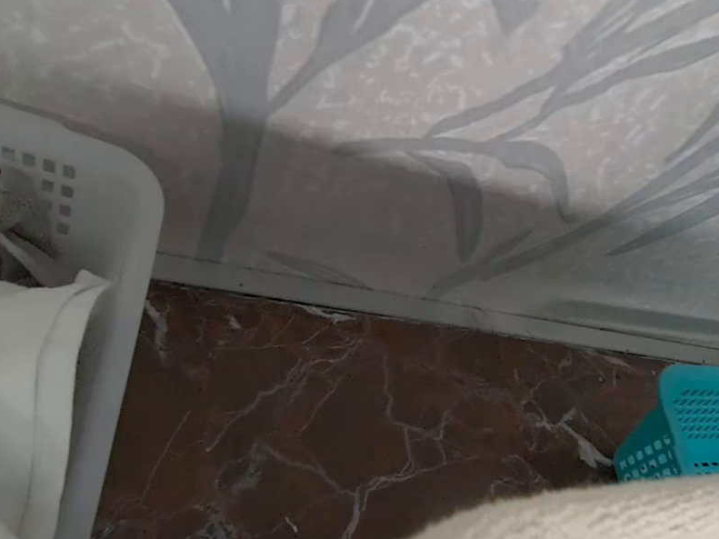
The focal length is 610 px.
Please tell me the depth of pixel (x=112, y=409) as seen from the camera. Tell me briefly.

30.4 cm or so.

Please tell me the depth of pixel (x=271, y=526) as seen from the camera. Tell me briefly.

Pixel (x=271, y=526) sits about 40.7 cm away.

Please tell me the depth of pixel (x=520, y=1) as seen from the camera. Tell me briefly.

The camera is 33.7 cm from pixel (x=520, y=1).

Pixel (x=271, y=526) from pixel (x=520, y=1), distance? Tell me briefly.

~33.9 cm

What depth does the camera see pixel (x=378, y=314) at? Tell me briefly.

Approximately 53.8 cm.

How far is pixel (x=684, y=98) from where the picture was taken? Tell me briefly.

It's about 40.0 cm away.

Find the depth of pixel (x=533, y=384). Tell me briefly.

54.9 cm.

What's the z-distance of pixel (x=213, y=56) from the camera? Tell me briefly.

I'd say 35.9 cm.

